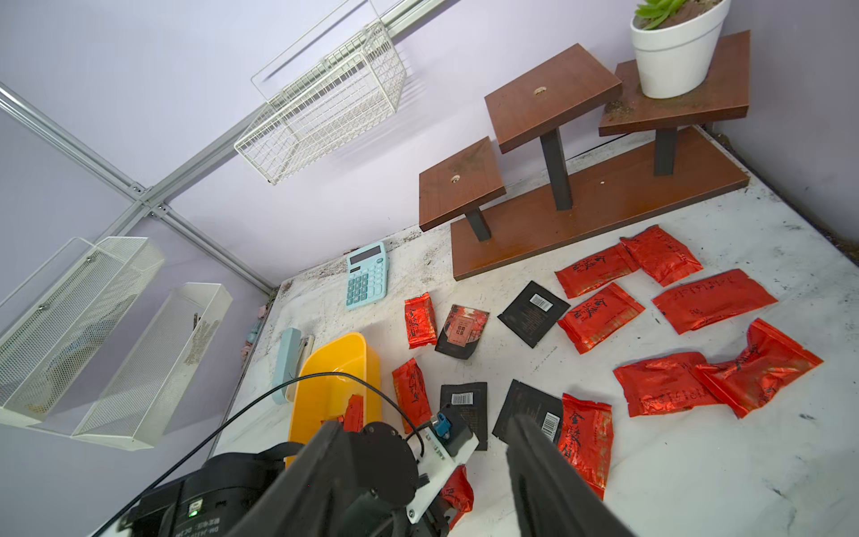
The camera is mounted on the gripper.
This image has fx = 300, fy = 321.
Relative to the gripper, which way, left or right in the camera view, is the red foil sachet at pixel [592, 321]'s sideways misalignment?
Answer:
Right.
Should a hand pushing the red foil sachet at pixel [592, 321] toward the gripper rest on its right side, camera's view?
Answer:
Yes.
